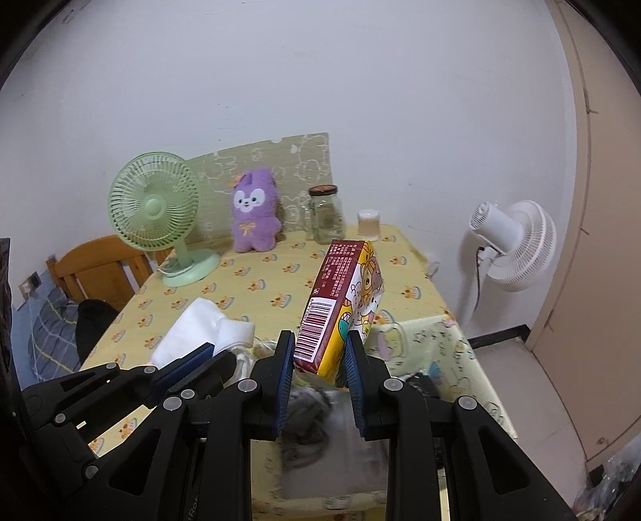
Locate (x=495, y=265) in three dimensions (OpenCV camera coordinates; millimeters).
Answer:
(523, -31, 596)

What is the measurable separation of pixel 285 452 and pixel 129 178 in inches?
20.74

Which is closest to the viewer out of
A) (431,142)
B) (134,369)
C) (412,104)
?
(134,369)

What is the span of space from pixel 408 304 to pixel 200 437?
0.377 metres

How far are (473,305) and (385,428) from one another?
813 millimetres

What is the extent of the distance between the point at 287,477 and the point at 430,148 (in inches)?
30.86

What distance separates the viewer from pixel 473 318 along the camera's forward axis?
94.6cm

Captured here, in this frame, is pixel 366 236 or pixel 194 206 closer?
pixel 194 206

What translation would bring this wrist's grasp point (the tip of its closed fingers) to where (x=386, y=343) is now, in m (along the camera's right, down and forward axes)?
(0.064, 0.028, 0.097)

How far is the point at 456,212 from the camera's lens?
69.2cm

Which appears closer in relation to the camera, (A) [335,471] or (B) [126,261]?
(A) [335,471]

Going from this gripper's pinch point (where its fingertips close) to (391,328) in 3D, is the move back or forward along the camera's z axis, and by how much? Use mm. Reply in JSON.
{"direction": "forward", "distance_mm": 92}

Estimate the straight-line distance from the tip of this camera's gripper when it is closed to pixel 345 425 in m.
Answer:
0.152

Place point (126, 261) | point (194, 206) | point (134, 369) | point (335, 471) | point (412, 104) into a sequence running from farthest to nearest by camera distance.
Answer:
point (126, 261) → point (412, 104) → point (194, 206) → point (335, 471) → point (134, 369)

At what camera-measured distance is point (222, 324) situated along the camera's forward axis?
0.151 m

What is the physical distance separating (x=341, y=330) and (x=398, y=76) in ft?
2.341

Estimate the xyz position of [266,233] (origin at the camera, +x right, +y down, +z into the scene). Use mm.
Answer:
(-133, -109, 613)

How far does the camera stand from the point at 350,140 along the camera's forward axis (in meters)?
0.594

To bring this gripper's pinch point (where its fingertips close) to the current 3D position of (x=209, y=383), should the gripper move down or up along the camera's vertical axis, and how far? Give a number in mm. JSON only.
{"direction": "down", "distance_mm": 19}

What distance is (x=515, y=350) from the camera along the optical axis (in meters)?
0.989

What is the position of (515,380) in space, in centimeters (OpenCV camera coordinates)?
(97.2, 51.6, 84.8)

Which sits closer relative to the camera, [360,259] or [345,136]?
[360,259]

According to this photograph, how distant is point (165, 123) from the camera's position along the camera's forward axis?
20.70 inches

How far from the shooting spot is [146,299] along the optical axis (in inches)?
19.56

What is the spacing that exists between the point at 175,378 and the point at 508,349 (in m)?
1.476

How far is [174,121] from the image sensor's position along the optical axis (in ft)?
1.734

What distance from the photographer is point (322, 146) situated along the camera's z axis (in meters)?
0.603
